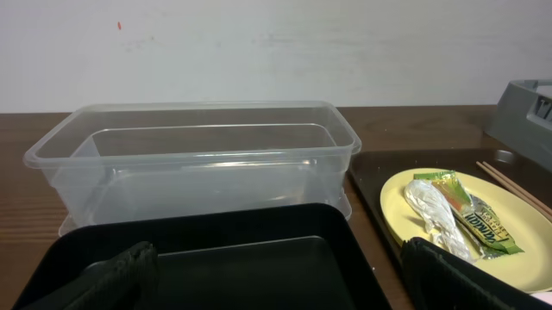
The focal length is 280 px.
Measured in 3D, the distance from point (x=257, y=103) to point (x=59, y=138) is 22.1 cm.
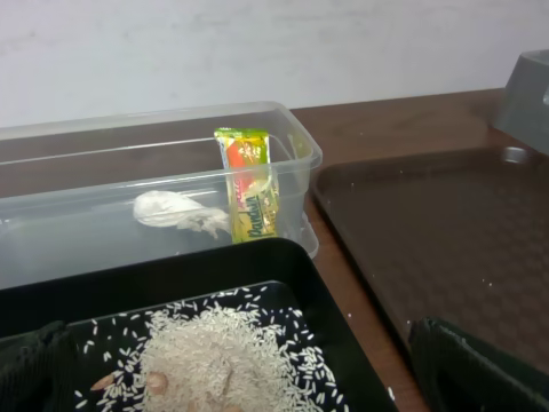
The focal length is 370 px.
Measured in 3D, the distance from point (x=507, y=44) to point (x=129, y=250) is 70.7 cm.
